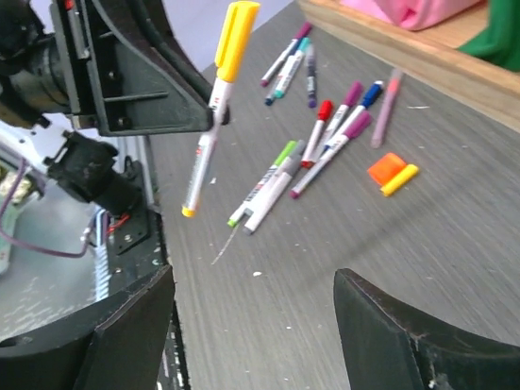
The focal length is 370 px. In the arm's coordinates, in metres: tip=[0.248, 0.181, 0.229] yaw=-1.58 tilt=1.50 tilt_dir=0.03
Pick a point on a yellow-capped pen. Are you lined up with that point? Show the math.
Yellow-capped pen: at (241, 14)
Where the gripper would land, going straight down: (376, 387)
Offset right in the image ≈ 0.013 m, after correcting for the viewing angle (in raw pixels, the point is left of the landing spot)
Offset up in the image ≈ 0.129 m
Image right, in the arm's axes = (cos(yaw), sin(yaw)) = (cos(-1.58), sin(-1.58)) = (-0.009, -1.000)
Image up, in the arm's axes = (-sin(yaw), cos(yaw)) = (1.000, -0.009)
Move = offset right · image right + offset up · image up = 0.013 · (-0.009, -1.000) + 0.129 · (1.000, -0.009) = (0.129, -0.014) m
New position = tip + move = (0.248, 0.181) + (0.129, -0.014) = (0.377, 0.167) m
Length of the move = √(0.129² + (-0.014)²) = 0.130 m
Lined up (within 0.02 m)? 0.130 ≥ 0.02, so no
